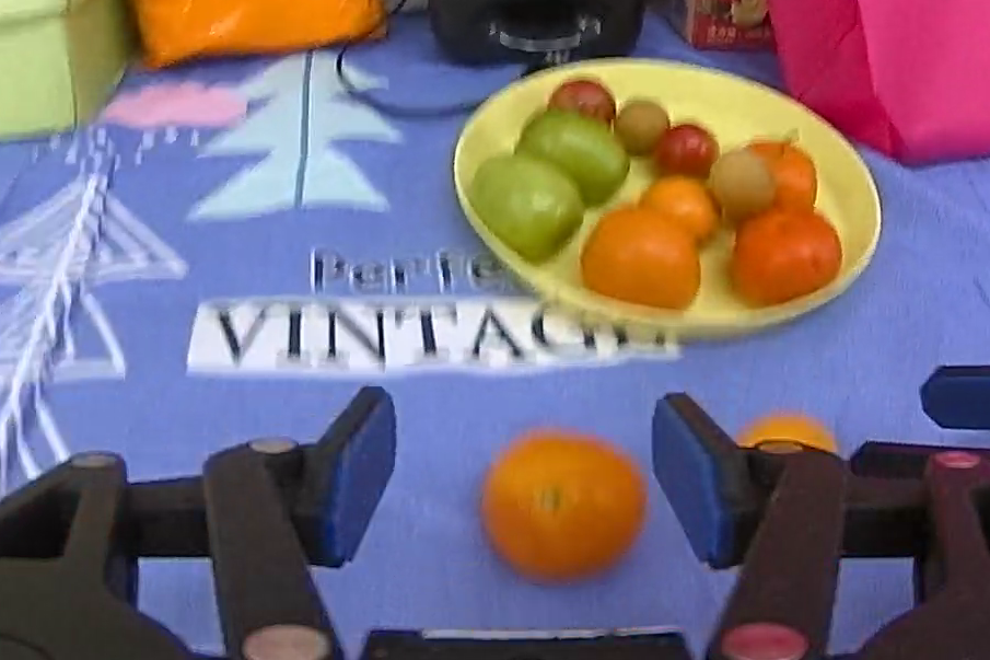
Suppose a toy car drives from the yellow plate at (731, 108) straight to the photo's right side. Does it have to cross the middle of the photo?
no
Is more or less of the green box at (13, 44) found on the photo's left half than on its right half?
more
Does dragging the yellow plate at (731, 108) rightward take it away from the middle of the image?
yes
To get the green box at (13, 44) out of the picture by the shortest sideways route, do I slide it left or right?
left
